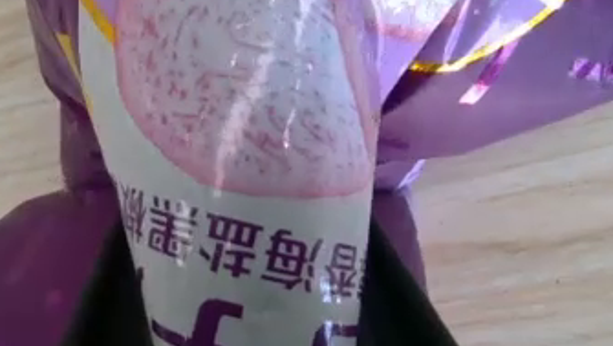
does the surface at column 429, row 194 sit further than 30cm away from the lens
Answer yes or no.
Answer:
no
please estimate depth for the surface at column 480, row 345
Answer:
~20.3cm
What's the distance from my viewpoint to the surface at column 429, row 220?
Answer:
~19.4cm
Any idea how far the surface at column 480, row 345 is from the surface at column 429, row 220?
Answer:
~4.6cm
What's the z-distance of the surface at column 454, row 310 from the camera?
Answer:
~20.0cm
